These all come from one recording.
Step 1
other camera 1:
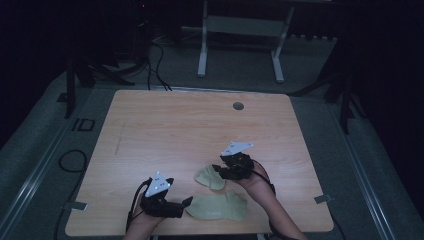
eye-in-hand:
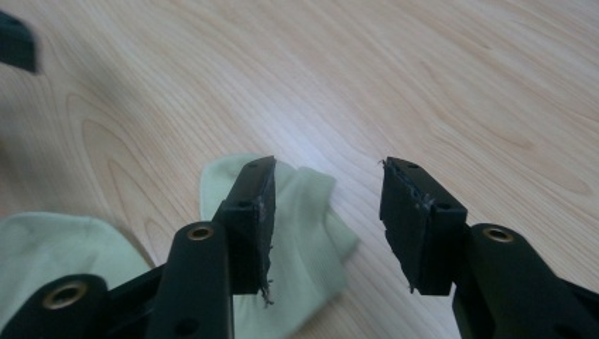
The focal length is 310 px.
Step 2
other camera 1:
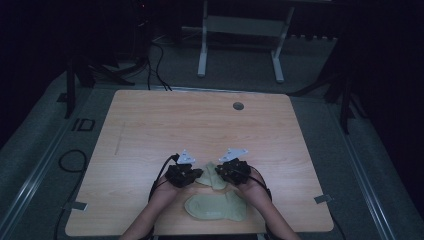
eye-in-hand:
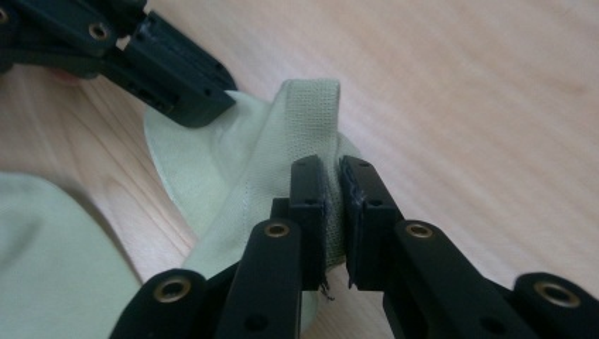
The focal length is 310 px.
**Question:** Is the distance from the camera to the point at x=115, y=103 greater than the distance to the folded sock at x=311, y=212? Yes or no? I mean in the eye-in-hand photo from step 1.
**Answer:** Yes.

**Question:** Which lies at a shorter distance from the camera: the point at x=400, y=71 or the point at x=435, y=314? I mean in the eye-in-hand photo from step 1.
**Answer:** point at x=435, y=314

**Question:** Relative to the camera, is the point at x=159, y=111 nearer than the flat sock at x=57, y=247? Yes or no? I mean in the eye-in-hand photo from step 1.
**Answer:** No.

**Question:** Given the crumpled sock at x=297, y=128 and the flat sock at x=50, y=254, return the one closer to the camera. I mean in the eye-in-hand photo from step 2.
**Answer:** crumpled sock

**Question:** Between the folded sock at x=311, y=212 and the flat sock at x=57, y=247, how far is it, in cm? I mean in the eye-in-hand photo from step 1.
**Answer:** 14.1

